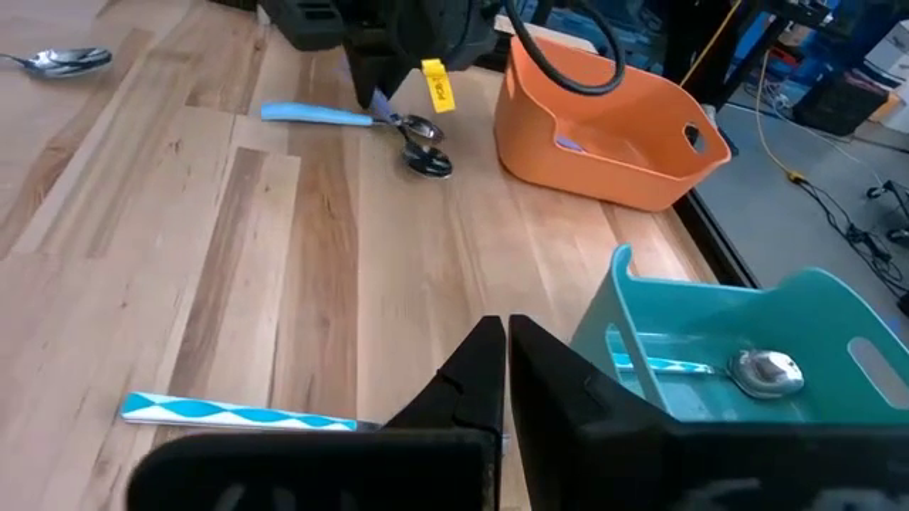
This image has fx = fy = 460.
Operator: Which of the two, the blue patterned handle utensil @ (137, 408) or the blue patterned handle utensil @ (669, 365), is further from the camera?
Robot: blue patterned handle utensil @ (669, 365)
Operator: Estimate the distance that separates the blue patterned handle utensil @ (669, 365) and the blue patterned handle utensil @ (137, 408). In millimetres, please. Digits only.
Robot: 310
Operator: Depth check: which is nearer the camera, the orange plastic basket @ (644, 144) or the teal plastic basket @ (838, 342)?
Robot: teal plastic basket
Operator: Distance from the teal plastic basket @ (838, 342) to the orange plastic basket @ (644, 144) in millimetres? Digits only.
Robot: 271
